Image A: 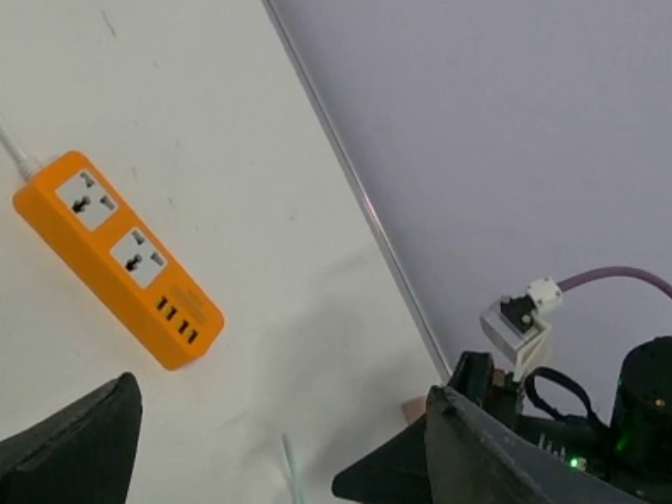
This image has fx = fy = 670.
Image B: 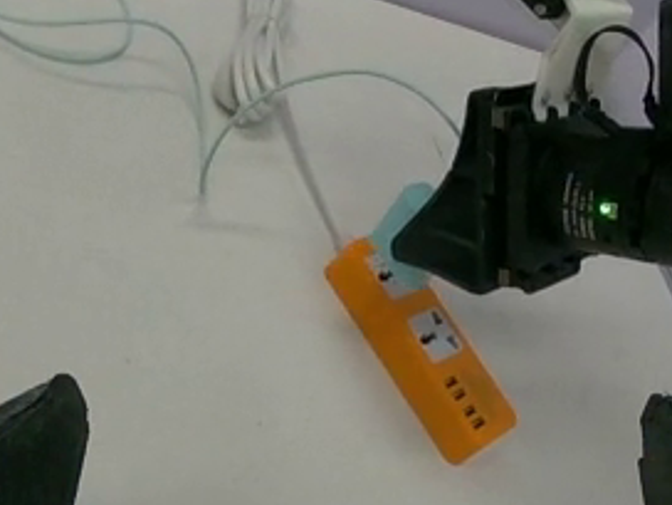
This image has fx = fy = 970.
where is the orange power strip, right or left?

right

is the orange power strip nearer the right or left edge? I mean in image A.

left

